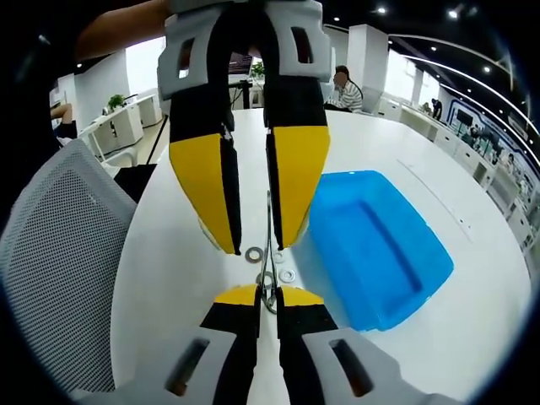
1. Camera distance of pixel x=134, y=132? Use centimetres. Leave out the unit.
225.7
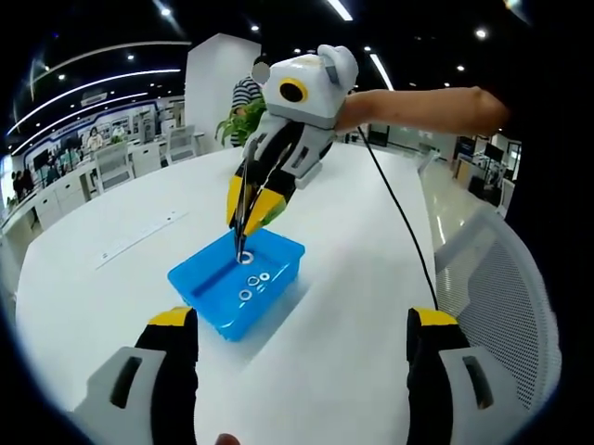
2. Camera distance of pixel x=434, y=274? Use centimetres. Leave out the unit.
30.7
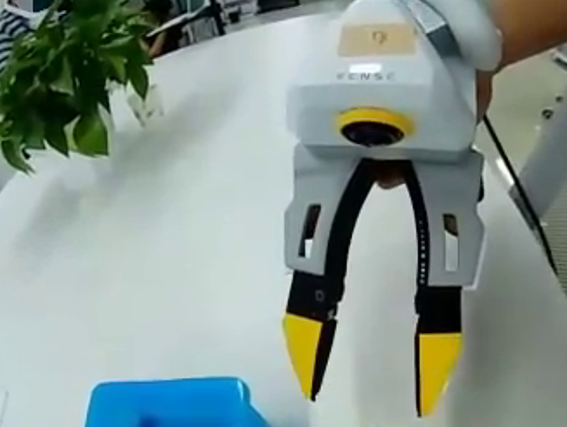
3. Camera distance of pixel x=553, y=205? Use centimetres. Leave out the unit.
28.4
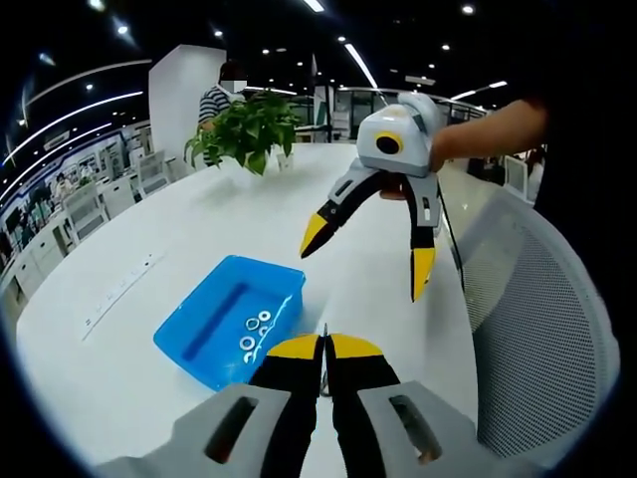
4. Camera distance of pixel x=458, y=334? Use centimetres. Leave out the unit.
21.3
